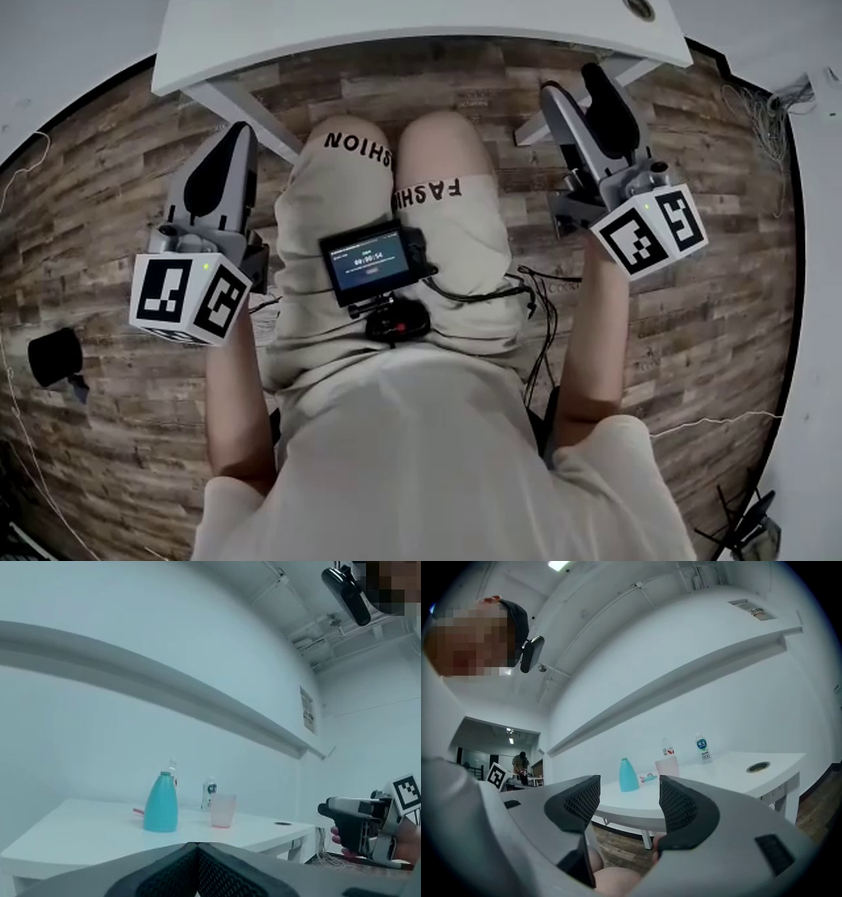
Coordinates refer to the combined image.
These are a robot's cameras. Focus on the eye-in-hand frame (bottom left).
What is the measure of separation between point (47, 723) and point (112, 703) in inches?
13.31

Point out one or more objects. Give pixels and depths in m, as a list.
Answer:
- translucent pink plastic cup (222,810): 0.426 m
- teal bottle-shaped container (160,804): 0.327 m

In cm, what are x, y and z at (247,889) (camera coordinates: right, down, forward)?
(1.8, 6.8, 5.1)

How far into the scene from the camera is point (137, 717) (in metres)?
0.869

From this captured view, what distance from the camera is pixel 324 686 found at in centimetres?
272.6

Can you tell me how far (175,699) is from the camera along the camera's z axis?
3.437 ft

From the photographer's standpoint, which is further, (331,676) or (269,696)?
(331,676)

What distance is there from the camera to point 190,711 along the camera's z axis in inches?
43.27

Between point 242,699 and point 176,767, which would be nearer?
point 176,767

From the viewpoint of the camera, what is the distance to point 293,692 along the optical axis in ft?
6.284

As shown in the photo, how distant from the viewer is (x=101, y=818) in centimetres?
34.0

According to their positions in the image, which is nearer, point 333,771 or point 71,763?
point 71,763

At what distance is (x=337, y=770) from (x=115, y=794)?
2755 millimetres

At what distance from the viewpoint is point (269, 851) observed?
1.089ft

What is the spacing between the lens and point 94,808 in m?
0.435

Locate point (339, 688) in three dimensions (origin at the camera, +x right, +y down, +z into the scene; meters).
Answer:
(2.164, -0.757, 2.520)

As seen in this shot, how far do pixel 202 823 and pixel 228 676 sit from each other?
1.001 m

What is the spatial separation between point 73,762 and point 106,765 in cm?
15.8
